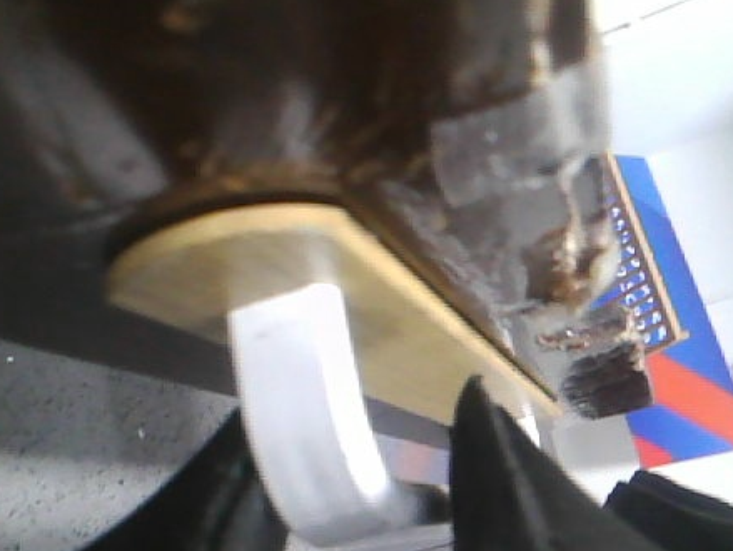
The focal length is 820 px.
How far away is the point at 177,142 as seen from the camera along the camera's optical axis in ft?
0.23

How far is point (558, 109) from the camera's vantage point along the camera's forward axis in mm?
74

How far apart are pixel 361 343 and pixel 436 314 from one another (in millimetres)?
13

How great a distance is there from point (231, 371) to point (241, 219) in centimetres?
6.4

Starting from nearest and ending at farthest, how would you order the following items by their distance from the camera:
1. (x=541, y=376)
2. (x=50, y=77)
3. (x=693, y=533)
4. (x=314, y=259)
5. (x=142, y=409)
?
(x=50, y=77), (x=314, y=259), (x=541, y=376), (x=142, y=409), (x=693, y=533)

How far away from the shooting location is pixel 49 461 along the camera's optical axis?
11.21 inches

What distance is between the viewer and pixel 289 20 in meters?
0.06

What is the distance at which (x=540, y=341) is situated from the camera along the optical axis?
142 mm

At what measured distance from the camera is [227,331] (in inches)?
3.73

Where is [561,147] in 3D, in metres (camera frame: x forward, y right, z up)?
(0.081, 0.019, 0.013)

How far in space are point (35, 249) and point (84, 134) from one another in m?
0.02

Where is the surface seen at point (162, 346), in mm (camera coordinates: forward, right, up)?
(119, -29, -10)

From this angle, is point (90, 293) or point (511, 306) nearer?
point (90, 293)

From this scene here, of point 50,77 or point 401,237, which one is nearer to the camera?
point 50,77

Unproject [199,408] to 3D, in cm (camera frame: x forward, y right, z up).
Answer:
(38.7, -7.8, -6.2)

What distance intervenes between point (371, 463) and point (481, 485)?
0.02 meters

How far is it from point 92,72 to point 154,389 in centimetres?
31.0

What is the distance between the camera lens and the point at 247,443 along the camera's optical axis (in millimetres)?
99

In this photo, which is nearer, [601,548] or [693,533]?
[601,548]

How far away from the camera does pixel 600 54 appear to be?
0.225 feet

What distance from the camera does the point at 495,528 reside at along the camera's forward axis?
0.10m

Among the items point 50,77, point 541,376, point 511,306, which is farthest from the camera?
point 541,376

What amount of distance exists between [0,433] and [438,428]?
0.14 m
